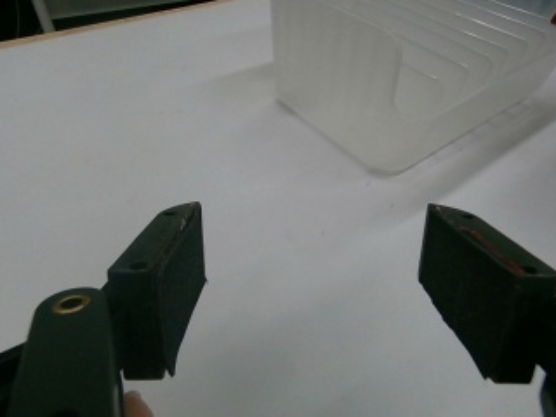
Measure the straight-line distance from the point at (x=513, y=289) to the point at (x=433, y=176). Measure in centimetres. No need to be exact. 21 centimetres
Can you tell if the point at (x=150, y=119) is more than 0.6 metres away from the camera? no
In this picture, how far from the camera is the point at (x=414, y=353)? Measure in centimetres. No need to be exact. 17 centimetres
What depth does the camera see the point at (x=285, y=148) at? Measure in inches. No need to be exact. 11 inches
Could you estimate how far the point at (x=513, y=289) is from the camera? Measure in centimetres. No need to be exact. 6 centimetres
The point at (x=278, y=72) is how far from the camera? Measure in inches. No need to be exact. 11 inches
